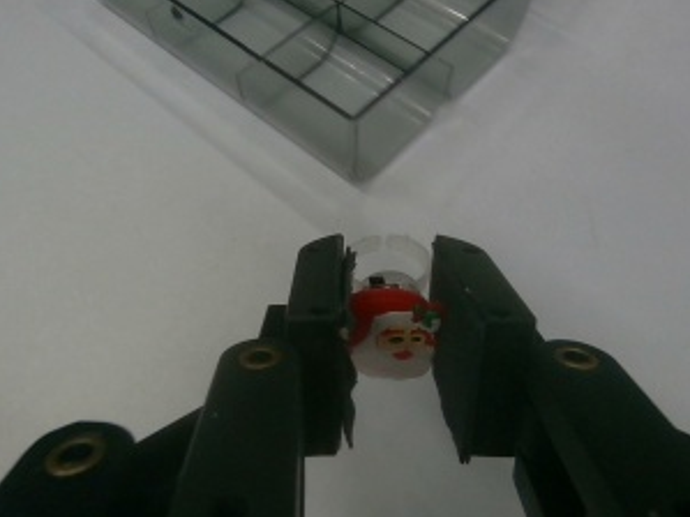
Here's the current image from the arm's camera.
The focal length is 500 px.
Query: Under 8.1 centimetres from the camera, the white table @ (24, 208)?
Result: no
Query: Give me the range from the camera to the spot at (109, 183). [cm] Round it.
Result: approximately 21 centimetres
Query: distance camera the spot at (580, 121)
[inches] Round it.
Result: approximately 9 inches
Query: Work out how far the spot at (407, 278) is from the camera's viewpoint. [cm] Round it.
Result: approximately 9 centimetres
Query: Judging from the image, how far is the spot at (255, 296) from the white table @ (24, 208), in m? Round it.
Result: approximately 0.10 metres
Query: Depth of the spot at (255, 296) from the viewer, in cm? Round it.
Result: approximately 18 centimetres
